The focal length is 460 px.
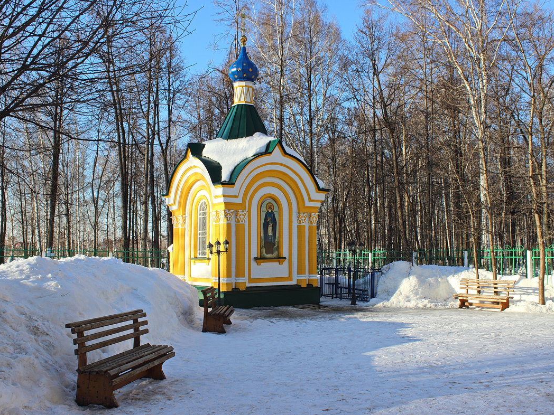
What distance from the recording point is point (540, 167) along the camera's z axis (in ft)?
57.5

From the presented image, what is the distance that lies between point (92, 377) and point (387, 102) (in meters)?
22.2

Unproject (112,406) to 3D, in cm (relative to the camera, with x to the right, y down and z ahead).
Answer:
(-177, 215, 502)

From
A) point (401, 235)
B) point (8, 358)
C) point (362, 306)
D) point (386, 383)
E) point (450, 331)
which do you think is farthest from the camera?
point (401, 235)

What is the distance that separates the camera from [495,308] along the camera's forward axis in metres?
13.5

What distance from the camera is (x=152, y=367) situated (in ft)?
19.1

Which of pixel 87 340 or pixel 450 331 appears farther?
pixel 450 331

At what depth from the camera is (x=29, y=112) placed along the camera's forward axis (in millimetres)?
5988

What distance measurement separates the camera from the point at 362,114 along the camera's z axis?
2914cm

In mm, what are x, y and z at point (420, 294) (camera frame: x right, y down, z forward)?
(4872, 2968, 15514)

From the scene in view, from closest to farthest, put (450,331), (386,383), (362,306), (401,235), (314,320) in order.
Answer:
1. (386,383)
2. (450,331)
3. (314,320)
4. (362,306)
5. (401,235)

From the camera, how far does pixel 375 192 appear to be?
28.8 meters

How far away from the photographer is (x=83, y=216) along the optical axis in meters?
40.7

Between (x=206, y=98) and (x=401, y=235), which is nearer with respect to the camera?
(x=401, y=235)

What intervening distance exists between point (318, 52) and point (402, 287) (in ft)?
43.2

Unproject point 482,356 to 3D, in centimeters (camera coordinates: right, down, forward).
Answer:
(328, 237, 726)

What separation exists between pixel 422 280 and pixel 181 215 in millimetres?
8822

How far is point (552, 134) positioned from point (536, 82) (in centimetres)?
293

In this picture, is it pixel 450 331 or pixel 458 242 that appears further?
pixel 458 242

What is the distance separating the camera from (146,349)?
19.9 ft

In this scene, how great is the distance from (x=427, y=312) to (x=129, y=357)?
977 cm

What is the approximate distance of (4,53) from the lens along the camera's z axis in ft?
15.8

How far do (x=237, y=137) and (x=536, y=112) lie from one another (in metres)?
9.94
